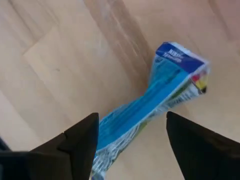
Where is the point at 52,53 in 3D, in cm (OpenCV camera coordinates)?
(-5.5, -3.0, 13.0)

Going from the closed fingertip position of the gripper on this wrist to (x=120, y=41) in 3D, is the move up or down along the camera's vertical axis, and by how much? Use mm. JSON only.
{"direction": "up", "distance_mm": 54}

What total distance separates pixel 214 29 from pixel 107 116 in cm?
9.6

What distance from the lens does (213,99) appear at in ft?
0.389

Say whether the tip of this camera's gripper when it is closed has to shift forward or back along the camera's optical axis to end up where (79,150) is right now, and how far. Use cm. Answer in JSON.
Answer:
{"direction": "back", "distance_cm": 4.2}

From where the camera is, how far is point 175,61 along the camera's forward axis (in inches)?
3.99

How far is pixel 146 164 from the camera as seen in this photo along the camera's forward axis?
151mm

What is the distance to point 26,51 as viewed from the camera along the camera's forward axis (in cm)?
13.4

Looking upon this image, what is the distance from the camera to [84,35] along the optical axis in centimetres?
12.1

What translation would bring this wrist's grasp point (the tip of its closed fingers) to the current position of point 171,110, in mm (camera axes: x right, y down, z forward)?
(32, -3, 18)

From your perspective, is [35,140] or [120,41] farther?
[35,140]

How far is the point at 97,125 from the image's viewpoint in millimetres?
98

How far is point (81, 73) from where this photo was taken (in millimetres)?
132

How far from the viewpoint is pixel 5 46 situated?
13.6 cm

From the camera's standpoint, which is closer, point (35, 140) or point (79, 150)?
point (79, 150)

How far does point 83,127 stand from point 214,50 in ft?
0.315

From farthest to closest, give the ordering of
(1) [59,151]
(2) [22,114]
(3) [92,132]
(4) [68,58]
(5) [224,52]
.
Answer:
1. (2) [22,114]
2. (4) [68,58]
3. (5) [224,52]
4. (3) [92,132]
5. (1) [59,151]

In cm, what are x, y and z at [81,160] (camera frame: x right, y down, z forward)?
(-1.7, 3.1, 7.0)

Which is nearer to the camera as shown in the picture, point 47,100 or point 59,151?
point 59,151

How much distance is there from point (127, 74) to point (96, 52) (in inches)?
1.14

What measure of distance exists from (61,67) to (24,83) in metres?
0.043

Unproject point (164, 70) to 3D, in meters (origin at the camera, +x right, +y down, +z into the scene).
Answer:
(0.028, -0.013, 0.105)

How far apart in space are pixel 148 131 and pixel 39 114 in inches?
4.10

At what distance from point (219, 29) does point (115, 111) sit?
90mm

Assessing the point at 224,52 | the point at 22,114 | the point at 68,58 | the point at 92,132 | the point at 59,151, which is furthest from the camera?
the point at 22,114

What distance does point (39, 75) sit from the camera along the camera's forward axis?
0.459 ft

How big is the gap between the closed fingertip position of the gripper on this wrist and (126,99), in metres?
0.026
